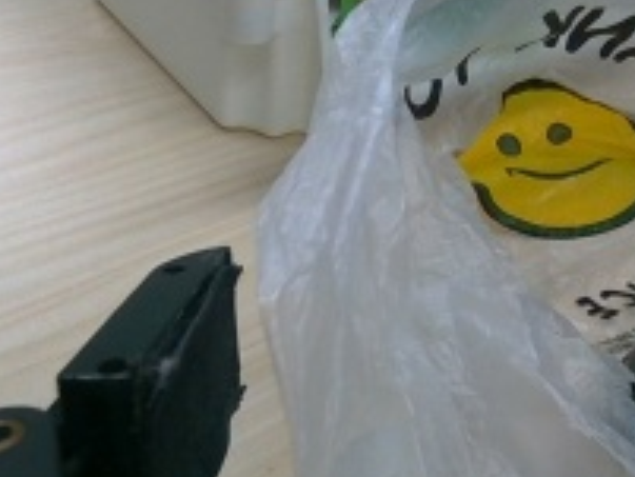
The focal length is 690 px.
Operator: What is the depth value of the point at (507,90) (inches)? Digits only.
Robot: 11.0
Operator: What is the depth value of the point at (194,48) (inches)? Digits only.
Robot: 11.3
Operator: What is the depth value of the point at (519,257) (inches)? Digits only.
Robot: 10.4
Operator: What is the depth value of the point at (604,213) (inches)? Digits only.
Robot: 11.2
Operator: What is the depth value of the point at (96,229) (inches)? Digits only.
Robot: 10.0
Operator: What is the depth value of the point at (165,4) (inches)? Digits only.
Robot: 11.5
